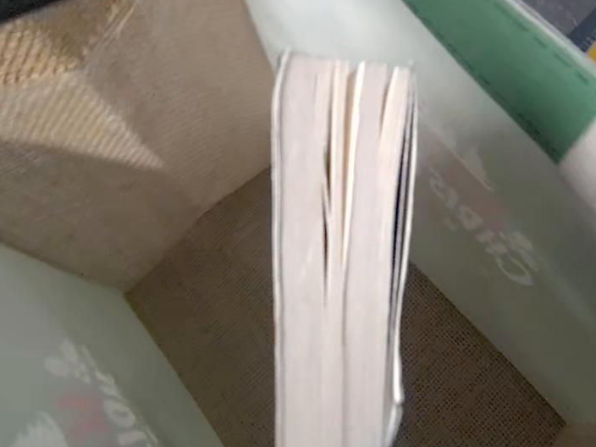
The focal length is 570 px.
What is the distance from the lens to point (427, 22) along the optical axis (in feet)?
0.474

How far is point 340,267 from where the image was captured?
73mm

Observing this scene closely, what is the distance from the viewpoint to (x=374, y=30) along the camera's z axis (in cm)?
17.1

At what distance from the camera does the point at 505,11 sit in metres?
0.116

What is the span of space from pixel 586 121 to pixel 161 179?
0.208 m

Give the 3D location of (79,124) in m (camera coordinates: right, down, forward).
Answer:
(-0.082, -0.036, 0.218)

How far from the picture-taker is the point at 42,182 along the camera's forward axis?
233mm

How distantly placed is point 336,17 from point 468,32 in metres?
0.063

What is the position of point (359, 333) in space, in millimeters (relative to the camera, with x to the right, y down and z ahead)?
(8, 13, 73)

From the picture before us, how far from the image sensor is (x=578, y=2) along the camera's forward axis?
360 mm

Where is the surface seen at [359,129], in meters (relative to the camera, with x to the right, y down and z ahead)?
(0.008, -0.012, 0.072)

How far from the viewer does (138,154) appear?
0.254 meters

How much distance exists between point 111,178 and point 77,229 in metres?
0.031

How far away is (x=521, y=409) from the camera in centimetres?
30.0

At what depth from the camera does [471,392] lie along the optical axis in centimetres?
30.8
